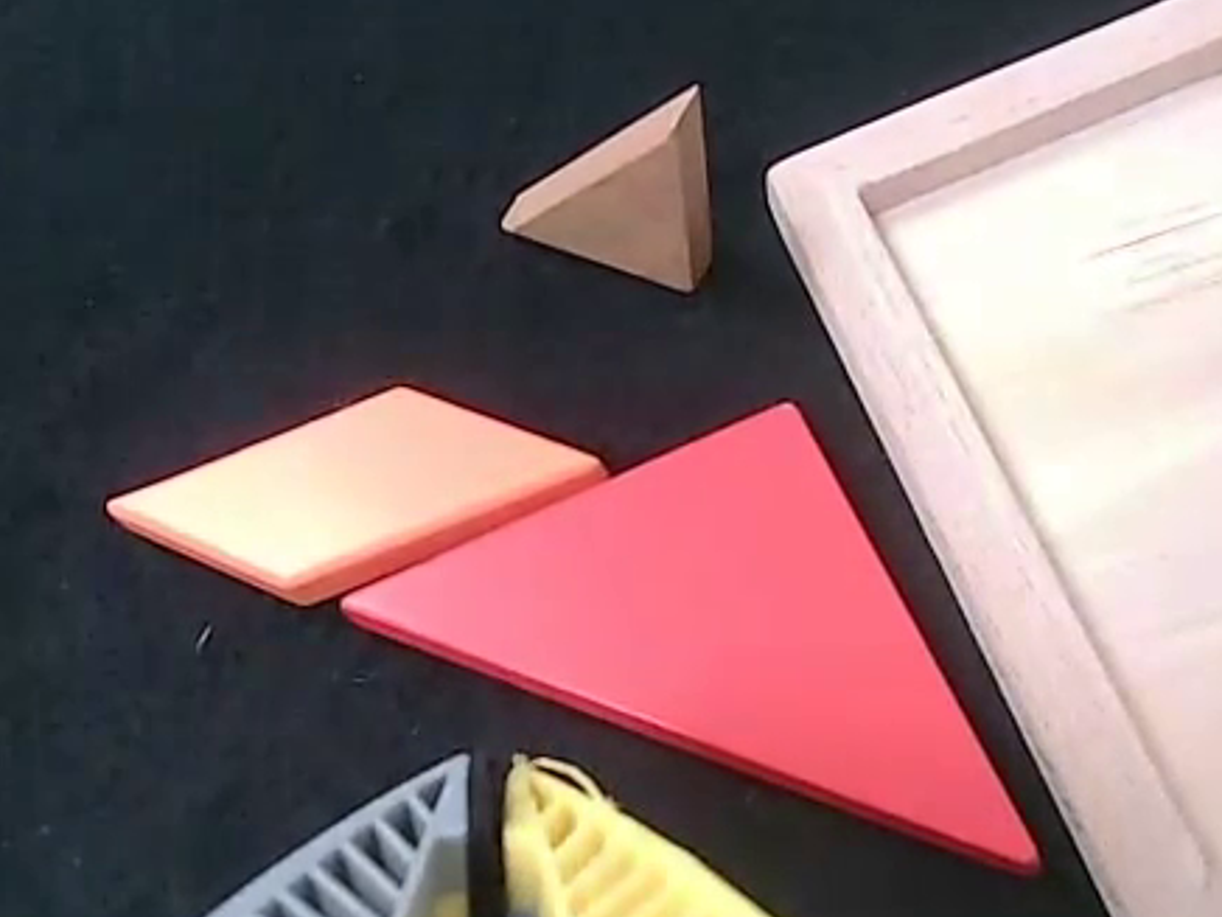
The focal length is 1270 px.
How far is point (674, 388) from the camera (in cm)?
18.4
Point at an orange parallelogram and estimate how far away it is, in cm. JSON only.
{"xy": [357, 486], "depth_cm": 18.2}
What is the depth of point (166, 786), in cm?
18.0
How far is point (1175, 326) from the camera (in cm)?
16.9
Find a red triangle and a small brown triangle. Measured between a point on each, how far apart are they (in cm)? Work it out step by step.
Red triangle: pixel (718, 615), depth ~ 16.3 cm
Small brown triangle: pixel (620, 194), depth ~ 17.5 cm
Offset across the image ~ 5.9 cm
Depth offset = 17.5 - 16.3 = 1.2 cm
Total distance = sqrt(offset across the image**2 + depth offset**2) = sqrt(5.9**2 + 1.2**2) = 6.0 cm
